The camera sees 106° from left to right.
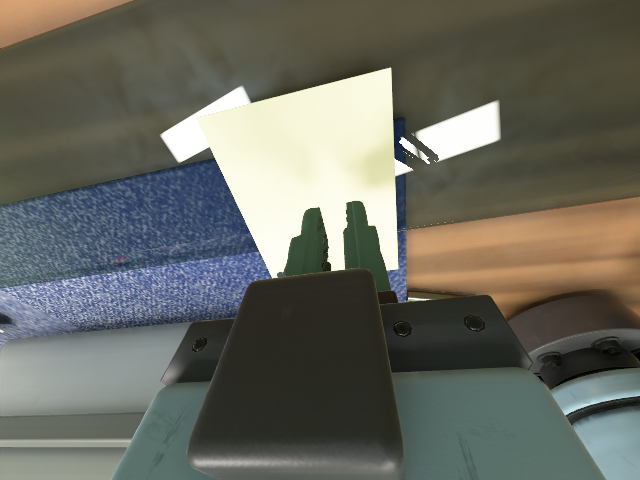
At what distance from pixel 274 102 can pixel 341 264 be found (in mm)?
161

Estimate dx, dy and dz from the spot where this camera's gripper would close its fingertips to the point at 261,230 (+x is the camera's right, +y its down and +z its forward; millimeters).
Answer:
(-68, 2, 78)

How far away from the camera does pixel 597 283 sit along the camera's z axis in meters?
0.288

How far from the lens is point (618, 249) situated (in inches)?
10.11

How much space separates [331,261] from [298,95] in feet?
0.506

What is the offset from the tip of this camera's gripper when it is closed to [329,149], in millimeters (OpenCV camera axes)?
(-4, -58, 28)

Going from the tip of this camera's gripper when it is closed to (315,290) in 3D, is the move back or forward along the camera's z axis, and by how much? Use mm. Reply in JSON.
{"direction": "back", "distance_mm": 105}

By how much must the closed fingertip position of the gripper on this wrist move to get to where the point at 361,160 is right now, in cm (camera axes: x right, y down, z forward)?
(2.2, -5.1, 3.2)

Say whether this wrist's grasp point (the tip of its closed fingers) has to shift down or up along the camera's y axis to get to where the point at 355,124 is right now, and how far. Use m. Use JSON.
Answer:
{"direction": "up", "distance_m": 0.072}

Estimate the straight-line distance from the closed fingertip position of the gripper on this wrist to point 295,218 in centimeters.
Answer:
7.6

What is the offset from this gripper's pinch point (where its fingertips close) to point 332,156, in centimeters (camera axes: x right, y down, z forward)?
(-0.1, -5.4, 3.1)

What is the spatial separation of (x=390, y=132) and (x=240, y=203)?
13.8 centimetres

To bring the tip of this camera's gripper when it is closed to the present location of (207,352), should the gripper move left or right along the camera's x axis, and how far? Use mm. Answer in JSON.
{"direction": "left", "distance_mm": 44}

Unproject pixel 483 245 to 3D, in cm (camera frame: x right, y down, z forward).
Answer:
(17.8, 0.6, 26.2)

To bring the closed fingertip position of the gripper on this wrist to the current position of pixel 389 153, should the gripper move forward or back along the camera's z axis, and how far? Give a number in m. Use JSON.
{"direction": "forward", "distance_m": 0.028}

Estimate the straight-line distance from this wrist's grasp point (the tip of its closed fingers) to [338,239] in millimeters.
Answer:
81

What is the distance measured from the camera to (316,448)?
3.1cm

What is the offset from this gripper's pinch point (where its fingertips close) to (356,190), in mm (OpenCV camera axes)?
(20, -31, 48)

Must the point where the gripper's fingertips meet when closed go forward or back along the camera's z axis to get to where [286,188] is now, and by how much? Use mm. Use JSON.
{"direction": "forward", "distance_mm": 50}

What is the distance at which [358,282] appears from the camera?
0.171 ft
